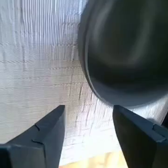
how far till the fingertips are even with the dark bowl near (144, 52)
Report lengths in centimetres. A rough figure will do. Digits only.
9
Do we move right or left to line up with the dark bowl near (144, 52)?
right
